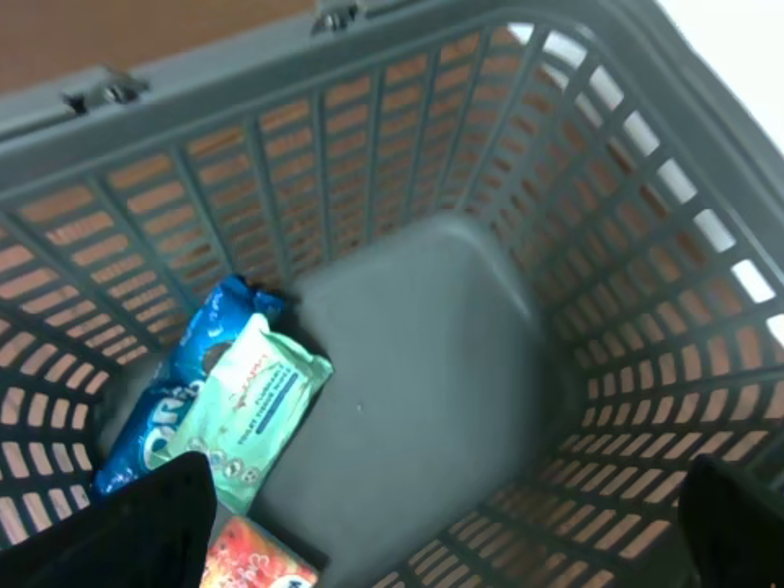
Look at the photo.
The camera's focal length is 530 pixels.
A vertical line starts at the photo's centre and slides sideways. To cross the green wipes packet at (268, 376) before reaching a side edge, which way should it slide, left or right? left
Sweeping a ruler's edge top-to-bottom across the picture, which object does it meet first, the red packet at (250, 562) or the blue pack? the blue pack
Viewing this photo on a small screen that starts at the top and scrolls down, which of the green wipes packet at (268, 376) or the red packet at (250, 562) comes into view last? the red packet
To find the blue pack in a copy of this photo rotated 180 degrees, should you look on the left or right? right
